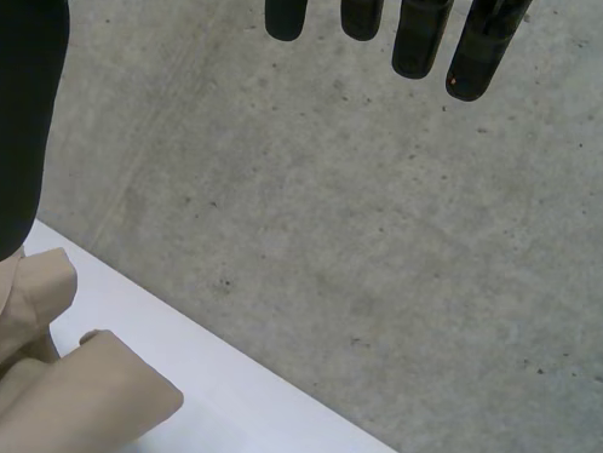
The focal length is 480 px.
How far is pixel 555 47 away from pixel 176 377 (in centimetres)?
62.9

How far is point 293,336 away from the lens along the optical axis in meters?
0.709

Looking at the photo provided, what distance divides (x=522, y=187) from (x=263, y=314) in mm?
398

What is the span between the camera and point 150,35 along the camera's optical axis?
664 mm

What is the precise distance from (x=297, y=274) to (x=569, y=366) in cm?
39.0

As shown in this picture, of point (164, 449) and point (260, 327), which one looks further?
point (260, 327)

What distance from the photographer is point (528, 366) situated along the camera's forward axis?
2.248 ft

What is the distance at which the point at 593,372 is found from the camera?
0.678 m

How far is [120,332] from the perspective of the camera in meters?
0.580

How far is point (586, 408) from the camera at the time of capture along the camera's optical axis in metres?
0.686

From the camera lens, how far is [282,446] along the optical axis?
56.3cm

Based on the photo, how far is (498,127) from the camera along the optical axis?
2.110ft

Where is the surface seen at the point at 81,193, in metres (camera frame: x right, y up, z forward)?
(-0.337, 0.051, 0.707)

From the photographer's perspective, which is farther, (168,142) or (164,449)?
(168,142)

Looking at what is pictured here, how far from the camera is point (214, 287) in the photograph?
2.326 feet

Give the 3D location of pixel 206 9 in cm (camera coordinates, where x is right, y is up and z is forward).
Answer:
(-13.4, 30.8, 65.3)

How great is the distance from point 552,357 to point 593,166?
0.863 feet

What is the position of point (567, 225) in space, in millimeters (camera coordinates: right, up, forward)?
(351, 1, 653)

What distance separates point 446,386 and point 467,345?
68 mm

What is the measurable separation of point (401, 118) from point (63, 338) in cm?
50.0
